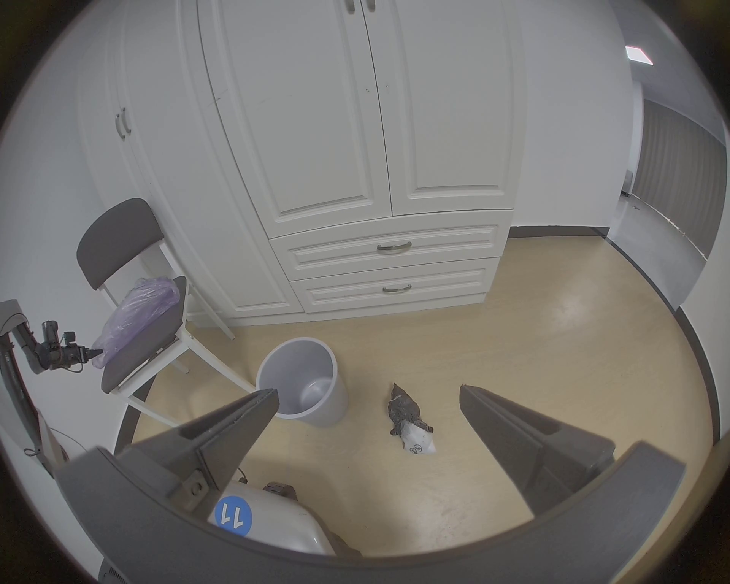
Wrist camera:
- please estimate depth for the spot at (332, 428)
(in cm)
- ~55.9 centimeters
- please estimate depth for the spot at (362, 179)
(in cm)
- ~47.7 centimeters
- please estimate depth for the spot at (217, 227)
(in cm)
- ~55.1 centimeters
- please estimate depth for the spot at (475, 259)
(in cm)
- ~64.6 centimeters
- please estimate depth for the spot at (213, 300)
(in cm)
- ~80.1 centimeters
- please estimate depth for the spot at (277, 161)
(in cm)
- ~43.2 centimeters
